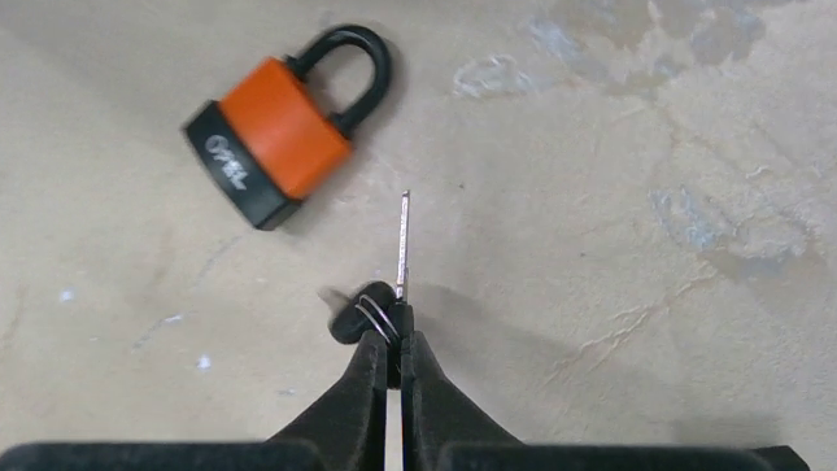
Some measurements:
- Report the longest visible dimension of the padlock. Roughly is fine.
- 7 cm.
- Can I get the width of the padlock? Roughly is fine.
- 4 cm.
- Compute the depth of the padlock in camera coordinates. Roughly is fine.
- 18 cm.
